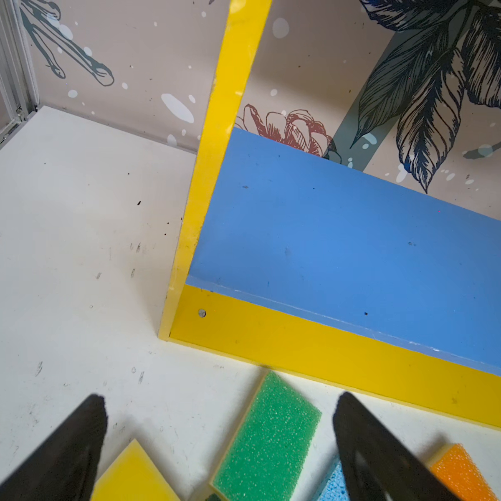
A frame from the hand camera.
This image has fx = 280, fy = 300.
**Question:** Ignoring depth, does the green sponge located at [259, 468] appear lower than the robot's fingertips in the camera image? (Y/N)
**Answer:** Y.

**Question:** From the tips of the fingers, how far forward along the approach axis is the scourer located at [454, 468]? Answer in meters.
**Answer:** 0.106

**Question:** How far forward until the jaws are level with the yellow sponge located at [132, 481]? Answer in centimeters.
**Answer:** 6.2

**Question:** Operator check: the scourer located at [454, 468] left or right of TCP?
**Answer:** right

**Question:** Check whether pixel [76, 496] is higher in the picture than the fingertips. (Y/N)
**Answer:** N.

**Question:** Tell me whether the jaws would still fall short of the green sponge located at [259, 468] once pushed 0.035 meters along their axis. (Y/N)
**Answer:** Y.

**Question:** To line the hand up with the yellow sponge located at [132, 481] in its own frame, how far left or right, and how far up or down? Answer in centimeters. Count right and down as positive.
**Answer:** [-6.7, 17.3]

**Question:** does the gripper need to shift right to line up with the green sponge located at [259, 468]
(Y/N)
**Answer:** Y.

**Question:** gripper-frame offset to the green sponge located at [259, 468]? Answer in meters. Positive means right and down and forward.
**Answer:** [0.040, 0.202, 0.084]

